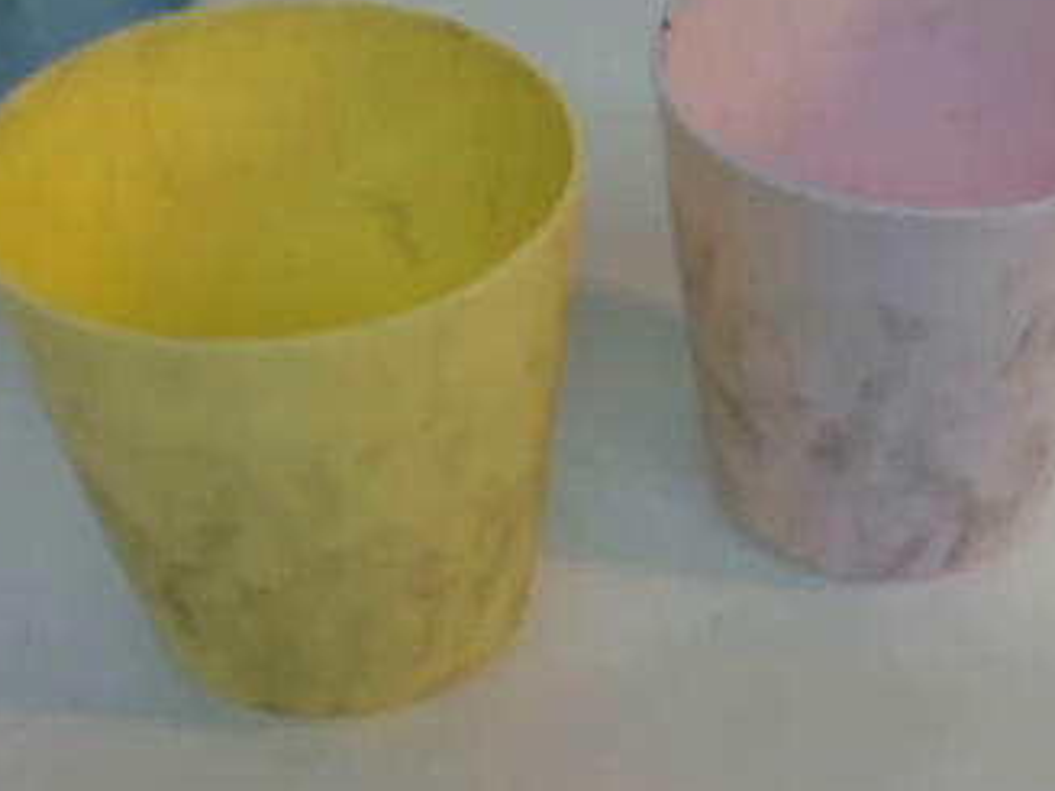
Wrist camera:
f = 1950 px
> Starting at the pink cup at <914, 240> and applying the offset to the yellow cup at <282, 356> twice, on which side of the yellow cup at <282, 356> do you land, left or right?
(a) left
(b) right
(a) left
> If you push the pink cup at <914, 240> toward the centre of the photo, on which side of it are you, right or left?
(a) right
(b) left
(a) right
